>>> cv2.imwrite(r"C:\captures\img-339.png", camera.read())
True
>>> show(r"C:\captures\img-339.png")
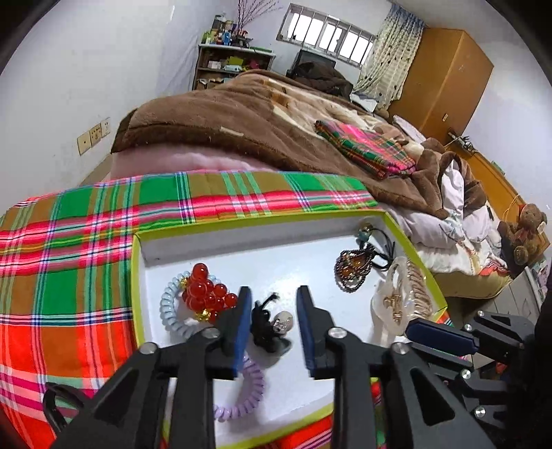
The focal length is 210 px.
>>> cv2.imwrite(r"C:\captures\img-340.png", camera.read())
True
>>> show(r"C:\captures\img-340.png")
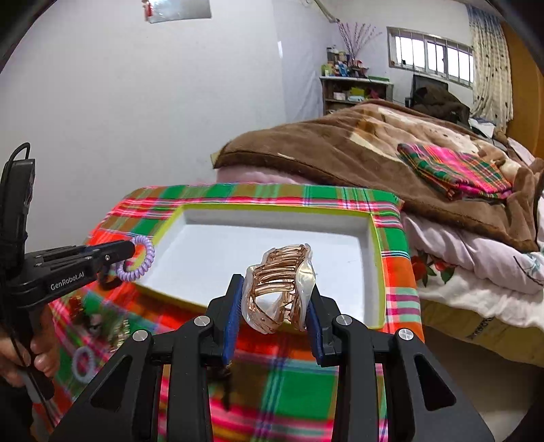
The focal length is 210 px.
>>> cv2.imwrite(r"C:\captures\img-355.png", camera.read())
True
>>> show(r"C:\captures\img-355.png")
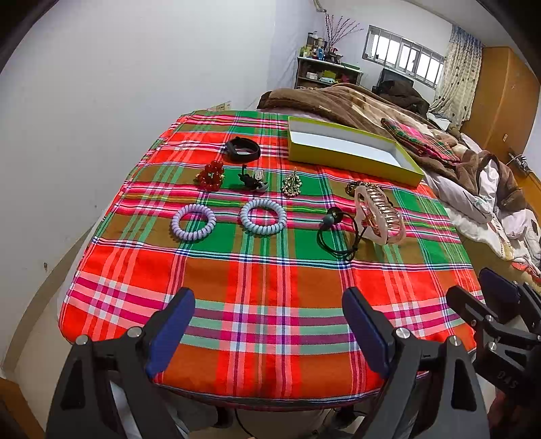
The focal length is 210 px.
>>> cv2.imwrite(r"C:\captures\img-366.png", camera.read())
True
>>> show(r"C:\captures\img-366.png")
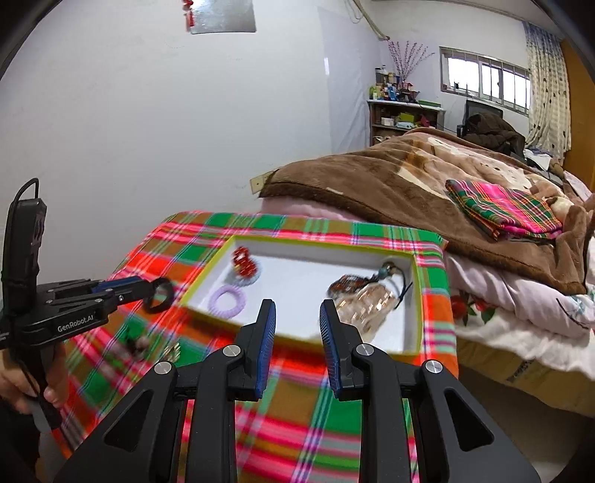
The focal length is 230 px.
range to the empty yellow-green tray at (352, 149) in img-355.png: 39.9 centimeters
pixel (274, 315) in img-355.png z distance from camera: 16.8 centimeters
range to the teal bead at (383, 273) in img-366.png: 29.1 centimeters
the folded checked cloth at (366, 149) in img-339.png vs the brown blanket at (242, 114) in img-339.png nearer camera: The brown blanket
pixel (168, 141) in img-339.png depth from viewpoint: 28.2 centimeters
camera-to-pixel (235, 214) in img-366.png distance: 48.4 centimeters
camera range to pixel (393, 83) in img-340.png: 160.2 centimeters
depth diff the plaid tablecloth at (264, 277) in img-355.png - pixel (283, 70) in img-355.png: -144.3 centimeters
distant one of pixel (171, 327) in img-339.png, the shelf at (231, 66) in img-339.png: The shelf at (231, 66) in img-339.png
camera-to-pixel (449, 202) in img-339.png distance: 60.1 centimeters
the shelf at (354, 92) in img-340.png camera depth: 174.6 centimeters
